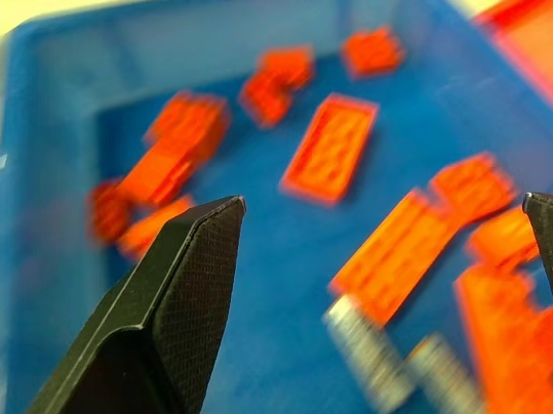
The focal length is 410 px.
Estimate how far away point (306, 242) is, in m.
0.203
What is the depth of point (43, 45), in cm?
21.8
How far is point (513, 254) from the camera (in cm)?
19.1
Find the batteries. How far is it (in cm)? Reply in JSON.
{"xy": [372, 355], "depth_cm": 16.5}
